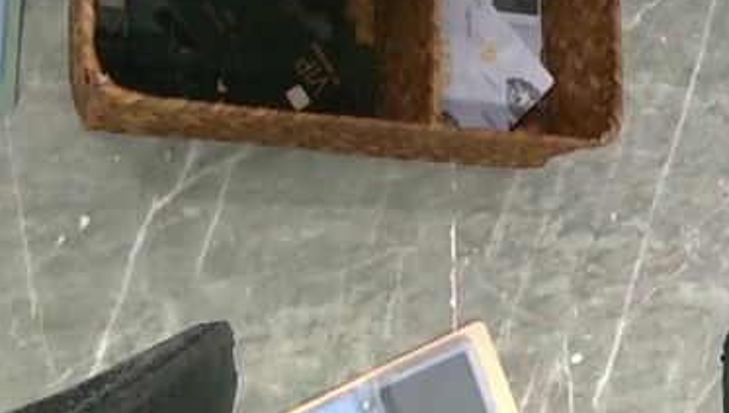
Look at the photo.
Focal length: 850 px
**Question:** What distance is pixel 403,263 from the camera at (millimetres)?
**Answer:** 474 mm.

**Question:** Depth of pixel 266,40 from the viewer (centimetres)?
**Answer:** 43.6 cm.

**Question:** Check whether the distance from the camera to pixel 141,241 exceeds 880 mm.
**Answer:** No.

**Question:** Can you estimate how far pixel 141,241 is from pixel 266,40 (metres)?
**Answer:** 0.115 m.

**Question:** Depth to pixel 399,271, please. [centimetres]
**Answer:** 47.3 cm.

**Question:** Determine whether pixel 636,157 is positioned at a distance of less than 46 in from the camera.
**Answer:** Yes.

